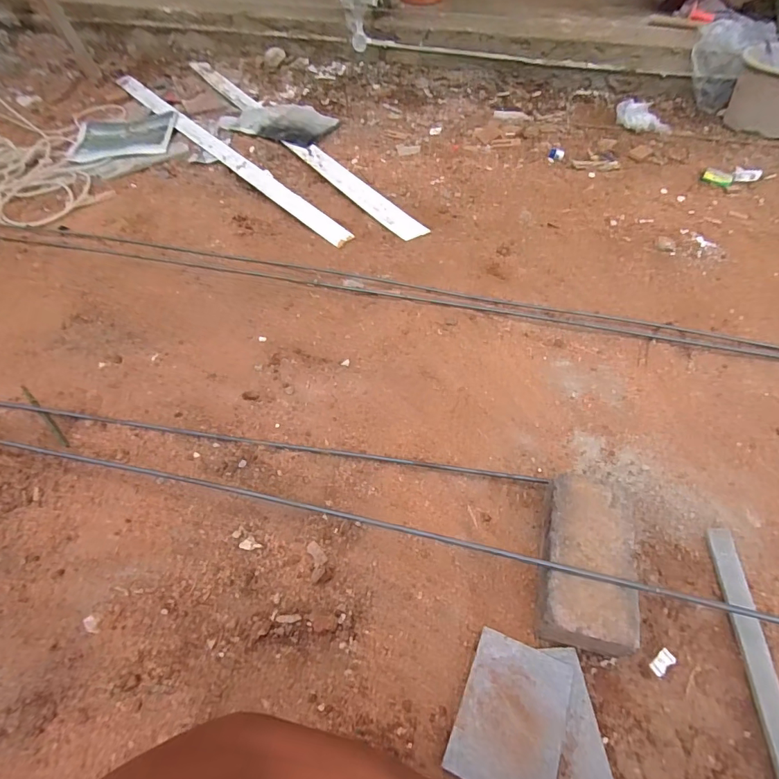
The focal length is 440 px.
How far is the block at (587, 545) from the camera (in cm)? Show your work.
Endpoints: (595, 481), (587, 651)
Actual size ≈ 22.7 cm
Apparent size = √((595 - 587)² + (651 - 481)²) = 170 px
Depth = focal length · actual size / apparent size = 440 · 22.7 / 170 = 58.8 cm
